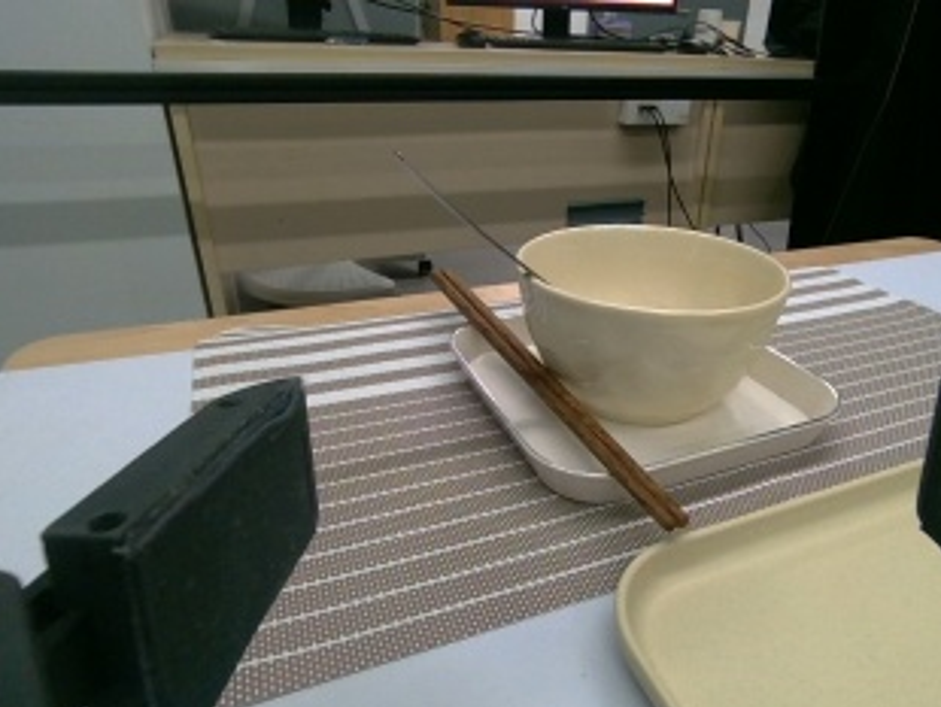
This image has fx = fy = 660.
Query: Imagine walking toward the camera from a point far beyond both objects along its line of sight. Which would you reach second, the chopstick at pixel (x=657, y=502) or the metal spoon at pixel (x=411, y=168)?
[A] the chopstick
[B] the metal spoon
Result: [A]
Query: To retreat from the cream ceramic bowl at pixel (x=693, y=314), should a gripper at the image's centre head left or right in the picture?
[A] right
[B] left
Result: [B]
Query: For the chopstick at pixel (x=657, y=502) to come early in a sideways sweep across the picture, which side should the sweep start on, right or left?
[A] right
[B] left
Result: [A]
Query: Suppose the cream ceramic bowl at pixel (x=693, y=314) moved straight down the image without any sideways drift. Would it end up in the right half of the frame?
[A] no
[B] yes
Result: [B]
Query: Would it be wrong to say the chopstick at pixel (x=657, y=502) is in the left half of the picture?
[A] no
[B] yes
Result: [B]
